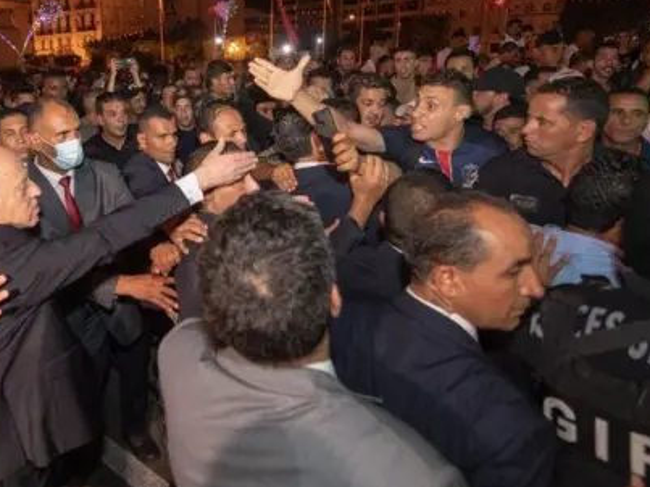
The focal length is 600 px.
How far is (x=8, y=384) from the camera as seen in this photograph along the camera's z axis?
2727mm

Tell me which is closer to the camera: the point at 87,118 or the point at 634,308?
the point at 634,308

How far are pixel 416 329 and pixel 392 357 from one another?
0.39 ft

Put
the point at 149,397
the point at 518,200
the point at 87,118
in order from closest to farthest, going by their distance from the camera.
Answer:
the point at 518,200
the point at 149,397
the point at 87,118

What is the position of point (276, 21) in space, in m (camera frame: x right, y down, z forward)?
(-6.10, -27.60, 74.31)

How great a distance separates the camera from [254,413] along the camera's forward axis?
4.53ft

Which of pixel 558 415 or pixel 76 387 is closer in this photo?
pixel 558 415

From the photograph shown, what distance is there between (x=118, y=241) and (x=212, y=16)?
67.5 meters

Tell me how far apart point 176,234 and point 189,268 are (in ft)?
0.99

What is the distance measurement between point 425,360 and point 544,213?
98.6 inches

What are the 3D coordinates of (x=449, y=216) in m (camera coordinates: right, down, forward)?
(0.40, -0.09, 2.03)

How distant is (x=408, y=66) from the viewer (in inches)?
346

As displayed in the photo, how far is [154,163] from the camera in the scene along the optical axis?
17.1 feet

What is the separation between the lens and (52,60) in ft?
185

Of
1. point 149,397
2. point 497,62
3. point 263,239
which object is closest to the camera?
point 263,239

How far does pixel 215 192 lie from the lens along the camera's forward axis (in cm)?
325

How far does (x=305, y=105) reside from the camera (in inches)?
144

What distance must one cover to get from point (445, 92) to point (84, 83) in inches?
513

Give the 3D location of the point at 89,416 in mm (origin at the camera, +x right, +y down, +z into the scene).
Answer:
(-1241, 916, 3035)

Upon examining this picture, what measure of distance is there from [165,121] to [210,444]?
4320mm

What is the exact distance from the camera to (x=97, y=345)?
13.8 ft

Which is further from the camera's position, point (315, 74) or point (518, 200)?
point (315, 74)

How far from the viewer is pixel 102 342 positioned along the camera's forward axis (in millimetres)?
4244
